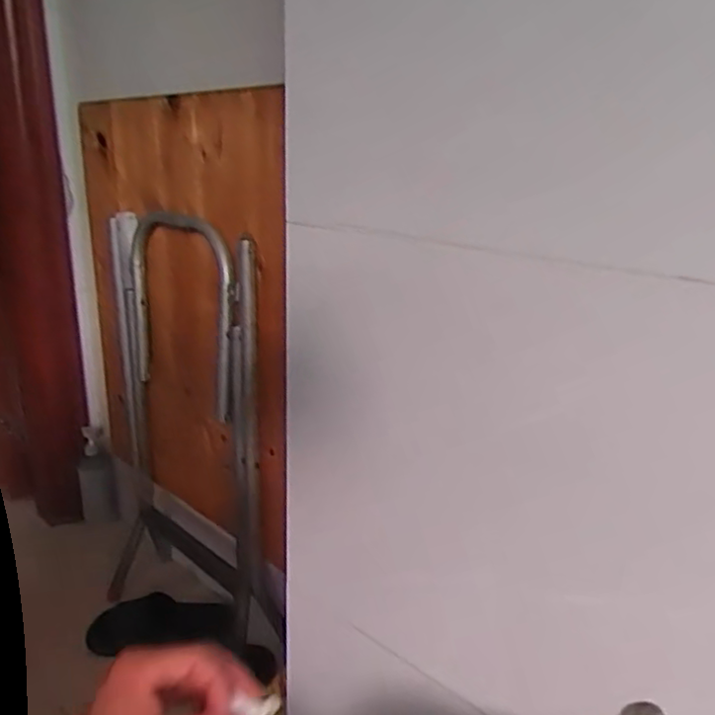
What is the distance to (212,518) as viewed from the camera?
1.289m

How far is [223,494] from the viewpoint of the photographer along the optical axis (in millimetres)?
1267

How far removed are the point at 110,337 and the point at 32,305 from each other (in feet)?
1.240

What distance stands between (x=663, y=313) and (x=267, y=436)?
31.31 inches

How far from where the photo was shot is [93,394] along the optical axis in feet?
5.163

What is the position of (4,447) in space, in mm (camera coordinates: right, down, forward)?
(-942, 241, 1755)

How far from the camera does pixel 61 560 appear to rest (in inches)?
63.53

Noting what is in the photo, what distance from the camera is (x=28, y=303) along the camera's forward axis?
1.690 metres

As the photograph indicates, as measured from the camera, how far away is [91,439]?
1624mm

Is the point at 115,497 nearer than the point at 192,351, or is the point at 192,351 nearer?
the point at 192,351

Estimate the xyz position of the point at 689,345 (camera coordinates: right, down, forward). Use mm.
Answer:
(158, -6, 312)

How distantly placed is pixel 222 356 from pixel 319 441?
20.47 inches

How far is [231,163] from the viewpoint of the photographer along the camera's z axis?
3.420ft

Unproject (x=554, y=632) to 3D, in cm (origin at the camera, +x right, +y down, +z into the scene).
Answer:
(11.5, 16.0, 38.2)

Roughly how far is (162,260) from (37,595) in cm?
93.0

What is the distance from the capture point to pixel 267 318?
3.307 feet

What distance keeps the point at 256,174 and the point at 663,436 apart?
823 mm

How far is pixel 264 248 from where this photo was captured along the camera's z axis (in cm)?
111.1

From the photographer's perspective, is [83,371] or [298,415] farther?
[83,371]

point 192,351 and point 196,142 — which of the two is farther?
point 192,351

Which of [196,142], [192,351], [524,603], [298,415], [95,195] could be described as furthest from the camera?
[95,195]

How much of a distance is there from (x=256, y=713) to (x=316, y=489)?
0.179 meters

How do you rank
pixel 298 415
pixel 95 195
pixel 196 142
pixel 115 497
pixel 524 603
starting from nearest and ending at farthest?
pixel 524 603, pixel 298 415, pixel 196 142, pixel 95 195, pixel 115 497
